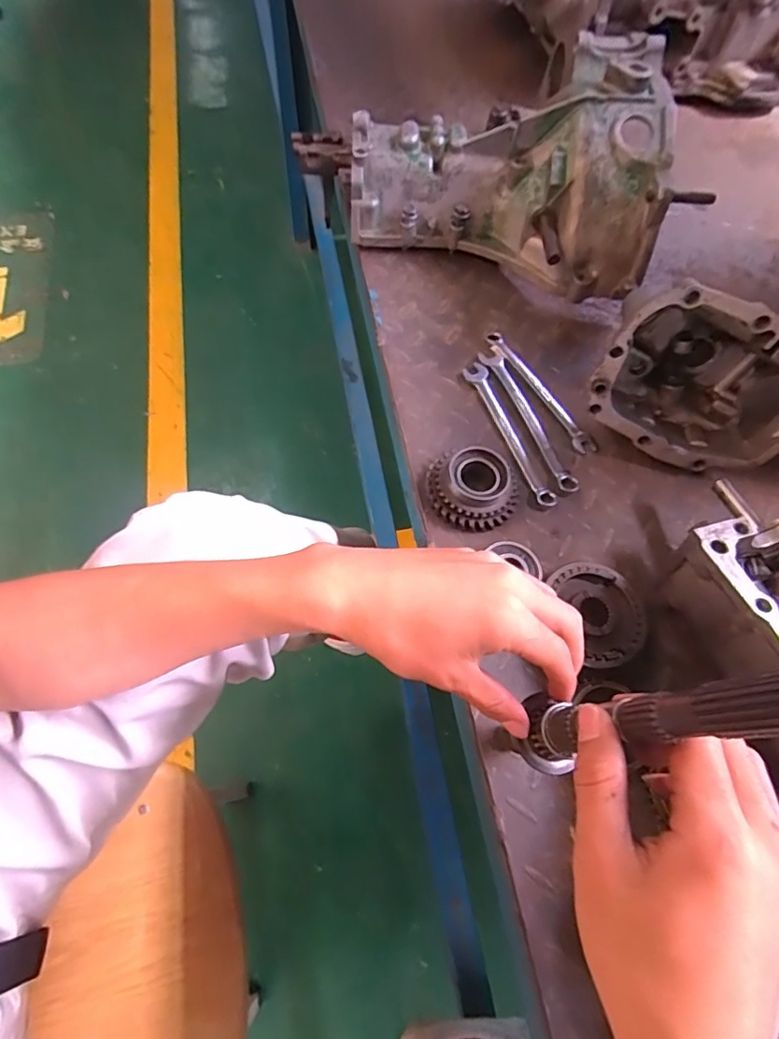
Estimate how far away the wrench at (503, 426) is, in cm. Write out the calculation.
Edges: (469, 365), (552, 506)
True span parallel to the image plane ≈ 14.7 cm
Span in pixels = √((552 − 469)² + (506 − 365)²) = 164 px
Focal length ≈ 530 px
Distance = focal length × true span ÷ span in pixels = 530 × 14.7 ÷ 164 = 47.5 cm
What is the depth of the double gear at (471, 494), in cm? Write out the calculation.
Edges: (424, 489), (519, 489)
True span parallel to the image plane ≈ 7.7 cm
Span in pixels = 519 − 424 = 95 px
Distance = focal length × true span ÷ span in pixels = 530 × 7.7 ÷ 95 = 43.0 cm
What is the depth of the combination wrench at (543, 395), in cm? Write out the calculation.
Edges: (487, 335), (591, 452)
True span parallel to the image plane ≈ 14.6 cm
Span in pixels = √((591 − 487)² + (452 − 335)²) = 157 px
Distance = focal length × true span ÷ span in pixels = 530 × 14.6 ÷ 157 = 49.3 cm
